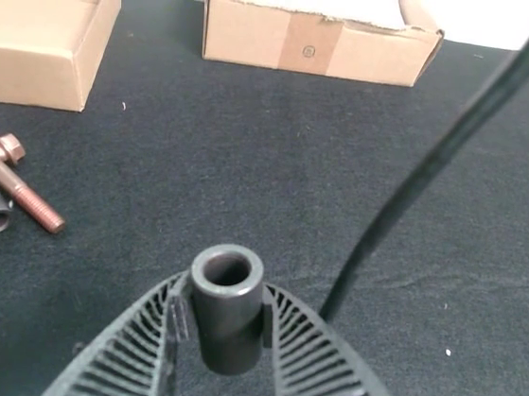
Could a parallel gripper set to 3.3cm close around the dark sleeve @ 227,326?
Yes
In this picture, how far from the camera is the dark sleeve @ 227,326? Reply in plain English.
The camera is separated from the dark sleeve @ 227,326 by 11.8cm.
